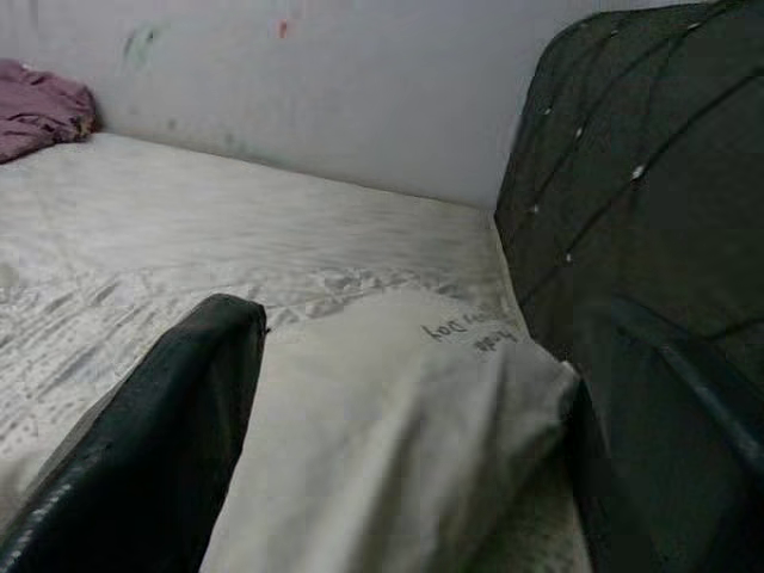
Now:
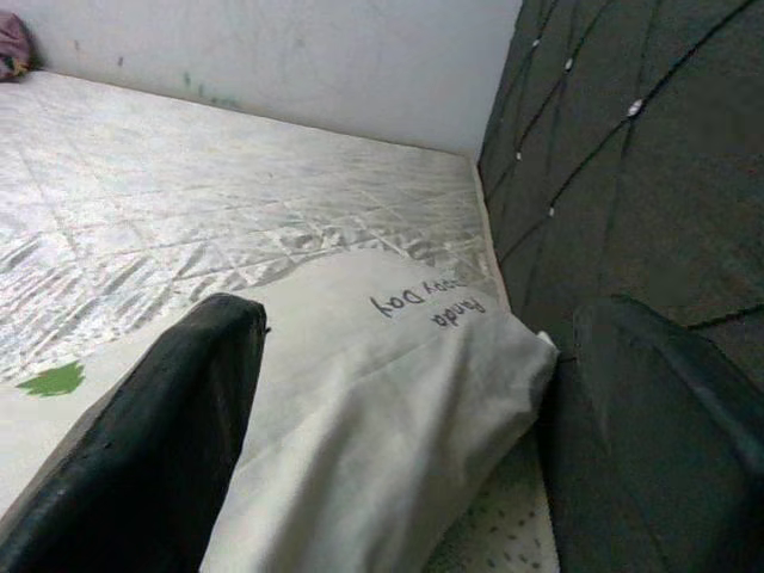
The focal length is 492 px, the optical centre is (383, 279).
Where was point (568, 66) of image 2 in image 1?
[579, 133]
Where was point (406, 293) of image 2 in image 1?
[451, 323]
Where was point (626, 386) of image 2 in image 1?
on the gripper
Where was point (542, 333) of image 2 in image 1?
[565, 362]
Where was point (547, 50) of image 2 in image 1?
[558, 119]
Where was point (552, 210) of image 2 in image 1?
[568, 257]
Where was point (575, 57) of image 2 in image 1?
[585, 126]
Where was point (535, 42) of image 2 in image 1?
[547, 111]
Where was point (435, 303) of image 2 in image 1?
[475, 332]
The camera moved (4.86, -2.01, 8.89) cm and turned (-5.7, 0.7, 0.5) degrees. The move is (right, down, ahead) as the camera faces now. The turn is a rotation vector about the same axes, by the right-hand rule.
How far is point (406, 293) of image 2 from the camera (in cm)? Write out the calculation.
Match in image 1: (451, 323)
Lens distortion: small
With the camera's turn undone = (451, 323) rotated by (5.7, -0.7, -0.5) degrees = (445, 273)
Disparity in x = 445 - 406 = 39 px
Pixels from centre = 445 - 383 = 62 px
Depth = (focal length * move right - pixels from centre * move ahead) / disparity = (492 * 4.86 - 62 * 8.89) / 39 = (2391.12 - 551.18) / 39 = 1839.94 / 39 = 47.2 cm
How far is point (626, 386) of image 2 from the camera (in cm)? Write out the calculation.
Match in image 1: it moves with the camera, so can't triangulate
Depth ~ 8.4 cm
